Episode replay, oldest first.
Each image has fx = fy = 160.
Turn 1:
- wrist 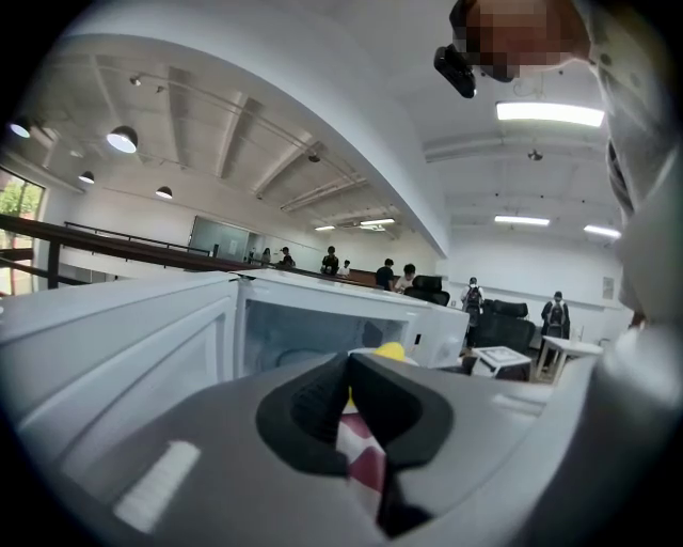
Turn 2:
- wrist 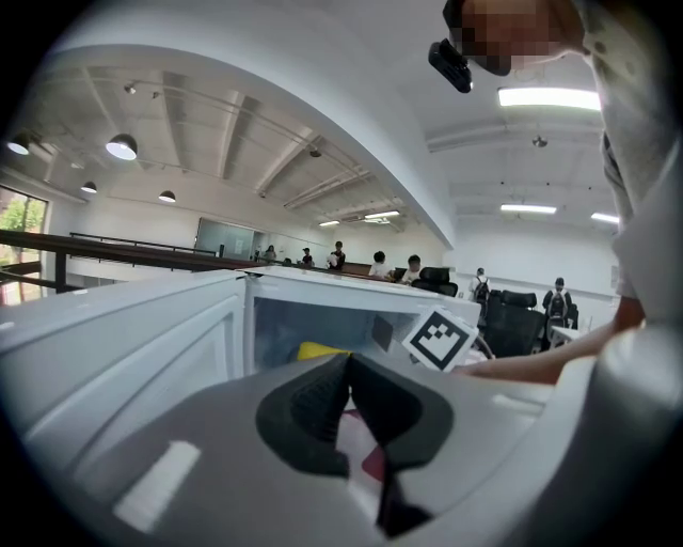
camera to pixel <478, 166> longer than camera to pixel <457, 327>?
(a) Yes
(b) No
(a) Yes
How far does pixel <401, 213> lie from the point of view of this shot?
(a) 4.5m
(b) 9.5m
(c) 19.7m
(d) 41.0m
(a) 4.5m
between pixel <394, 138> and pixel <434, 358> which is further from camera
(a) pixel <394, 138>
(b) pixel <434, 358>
(a) pixel <394, 138>
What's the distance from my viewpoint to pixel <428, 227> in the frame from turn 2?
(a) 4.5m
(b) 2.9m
(b) 2.9m
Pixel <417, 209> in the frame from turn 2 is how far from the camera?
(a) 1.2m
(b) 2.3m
(b) 2.3m
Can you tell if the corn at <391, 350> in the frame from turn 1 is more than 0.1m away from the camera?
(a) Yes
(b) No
(a) Yes
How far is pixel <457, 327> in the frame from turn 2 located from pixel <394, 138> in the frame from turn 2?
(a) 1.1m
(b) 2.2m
(b) 2.2m
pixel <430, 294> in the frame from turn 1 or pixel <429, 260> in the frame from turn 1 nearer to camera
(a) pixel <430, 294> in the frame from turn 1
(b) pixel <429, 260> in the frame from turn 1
(a) pixel <430, 294> in the frame from turn 1
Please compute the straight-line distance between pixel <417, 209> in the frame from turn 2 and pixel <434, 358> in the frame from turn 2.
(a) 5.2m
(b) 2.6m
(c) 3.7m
(b) 2.6m
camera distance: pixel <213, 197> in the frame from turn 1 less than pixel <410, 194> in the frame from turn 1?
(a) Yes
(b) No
(b) No
